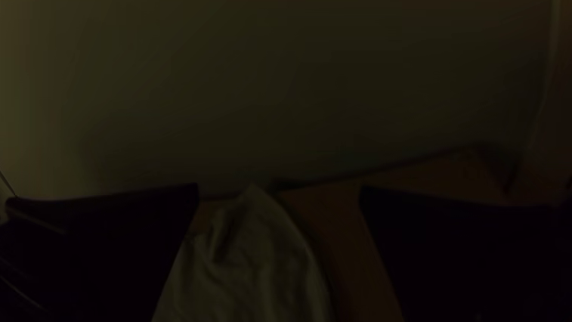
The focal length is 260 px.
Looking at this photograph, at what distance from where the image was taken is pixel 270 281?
1.101ft

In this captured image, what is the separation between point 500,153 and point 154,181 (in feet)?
2.619

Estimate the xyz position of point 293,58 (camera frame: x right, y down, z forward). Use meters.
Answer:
(0.011, -0.138, 0.331)

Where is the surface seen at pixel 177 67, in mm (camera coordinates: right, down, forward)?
(-158, -131, 334)

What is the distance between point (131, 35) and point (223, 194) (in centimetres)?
34.5

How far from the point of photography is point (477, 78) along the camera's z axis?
0.347 meters

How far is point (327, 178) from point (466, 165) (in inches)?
10.34

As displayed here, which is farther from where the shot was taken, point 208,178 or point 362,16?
point 208,178

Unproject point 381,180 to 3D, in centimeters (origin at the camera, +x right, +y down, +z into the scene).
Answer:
(16.1, 3.5, 41.7)

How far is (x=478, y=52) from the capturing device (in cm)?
31.5

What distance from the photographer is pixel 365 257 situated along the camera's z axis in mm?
330

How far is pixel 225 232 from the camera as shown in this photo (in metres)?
0.424

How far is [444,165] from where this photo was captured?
0.395 metres

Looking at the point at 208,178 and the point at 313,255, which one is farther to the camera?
the point at 208,178

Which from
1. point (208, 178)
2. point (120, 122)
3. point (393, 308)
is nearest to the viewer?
point (393, 308)

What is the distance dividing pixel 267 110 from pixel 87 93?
1.081ft

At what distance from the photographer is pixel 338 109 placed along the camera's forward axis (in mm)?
387

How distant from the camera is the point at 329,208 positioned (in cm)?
40.9

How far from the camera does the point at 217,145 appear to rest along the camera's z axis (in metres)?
0.432

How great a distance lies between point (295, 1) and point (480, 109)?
395 millimetres

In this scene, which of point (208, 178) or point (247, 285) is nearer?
point (247, 285)

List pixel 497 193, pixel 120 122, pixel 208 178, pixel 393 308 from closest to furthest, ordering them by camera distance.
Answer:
pixel 393 308
pixel 497 193
pixel 120 122
pixel 208 178

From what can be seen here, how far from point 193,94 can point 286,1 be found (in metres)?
0.193
